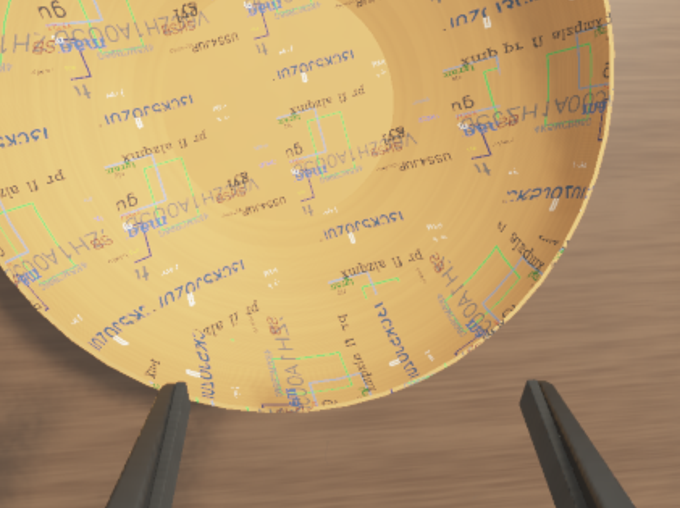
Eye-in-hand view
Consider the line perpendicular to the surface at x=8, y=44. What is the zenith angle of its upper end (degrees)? Around 56 deg.
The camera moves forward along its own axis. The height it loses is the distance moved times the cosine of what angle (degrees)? Around 16 deg.
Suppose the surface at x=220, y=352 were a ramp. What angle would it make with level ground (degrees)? Around 56 deg.
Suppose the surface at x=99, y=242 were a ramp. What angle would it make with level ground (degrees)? Around 49 deg.
